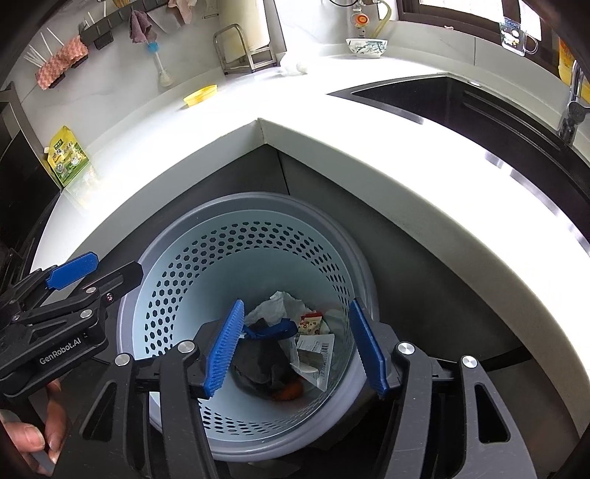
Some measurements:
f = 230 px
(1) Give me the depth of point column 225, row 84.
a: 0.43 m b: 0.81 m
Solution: a
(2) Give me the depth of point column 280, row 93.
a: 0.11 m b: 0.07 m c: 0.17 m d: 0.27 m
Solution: d
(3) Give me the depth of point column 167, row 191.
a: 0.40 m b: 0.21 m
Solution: b
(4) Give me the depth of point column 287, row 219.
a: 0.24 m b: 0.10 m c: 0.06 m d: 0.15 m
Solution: a
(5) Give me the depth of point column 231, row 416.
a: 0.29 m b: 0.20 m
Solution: b
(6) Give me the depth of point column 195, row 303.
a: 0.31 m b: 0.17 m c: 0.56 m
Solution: a
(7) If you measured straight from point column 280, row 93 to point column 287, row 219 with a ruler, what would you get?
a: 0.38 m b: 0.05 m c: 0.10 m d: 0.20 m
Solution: d
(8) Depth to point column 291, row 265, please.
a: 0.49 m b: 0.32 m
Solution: b
